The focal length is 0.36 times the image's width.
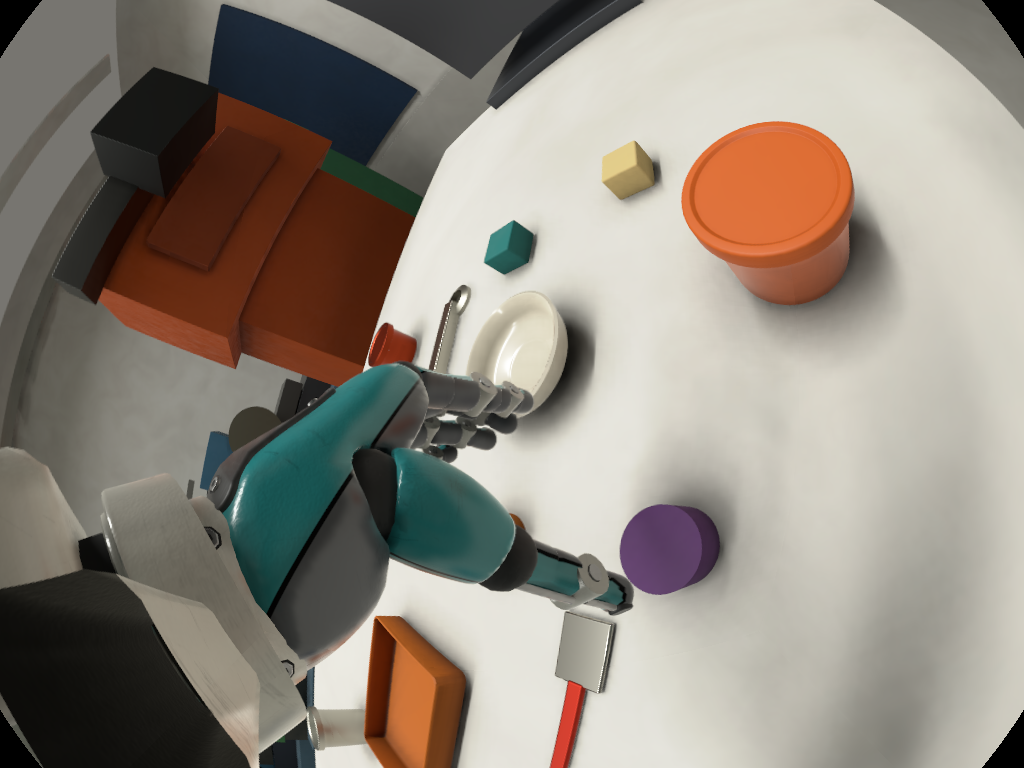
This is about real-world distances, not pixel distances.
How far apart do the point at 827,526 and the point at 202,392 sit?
13.735 ft

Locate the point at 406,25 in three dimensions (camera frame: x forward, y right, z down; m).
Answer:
(0.503, -0.232, -0.788)

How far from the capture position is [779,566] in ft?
0.368

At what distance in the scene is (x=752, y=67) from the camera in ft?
0.579

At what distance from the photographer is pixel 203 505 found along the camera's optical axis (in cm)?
3.7

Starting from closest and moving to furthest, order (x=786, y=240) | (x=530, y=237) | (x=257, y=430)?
(x=786, y=240) → (x=530, y=237) → (x=257, y=430)

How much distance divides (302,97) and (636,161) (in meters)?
3.695

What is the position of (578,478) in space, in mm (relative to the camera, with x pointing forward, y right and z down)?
(215, 40, 57)

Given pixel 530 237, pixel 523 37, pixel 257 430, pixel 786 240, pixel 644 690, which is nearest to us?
pixel 786 240

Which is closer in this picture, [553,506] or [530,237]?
[553,506]

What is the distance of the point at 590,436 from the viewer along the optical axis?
0.715ft

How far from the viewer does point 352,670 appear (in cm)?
37.1

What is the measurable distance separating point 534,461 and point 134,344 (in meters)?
4.319

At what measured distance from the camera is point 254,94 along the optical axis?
6.706 feet

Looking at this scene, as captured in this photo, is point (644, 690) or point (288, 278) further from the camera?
point (288, 278)

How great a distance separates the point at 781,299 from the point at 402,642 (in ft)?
1.198

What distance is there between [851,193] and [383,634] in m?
0.472

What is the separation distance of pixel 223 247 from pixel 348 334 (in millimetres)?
476

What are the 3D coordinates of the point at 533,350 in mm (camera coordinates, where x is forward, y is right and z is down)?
(276, 16, -25)

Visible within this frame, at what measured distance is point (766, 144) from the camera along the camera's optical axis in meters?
0.114

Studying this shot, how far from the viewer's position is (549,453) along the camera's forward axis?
24.0cm

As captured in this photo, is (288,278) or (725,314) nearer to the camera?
(725,314)

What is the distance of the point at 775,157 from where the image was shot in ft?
0.361
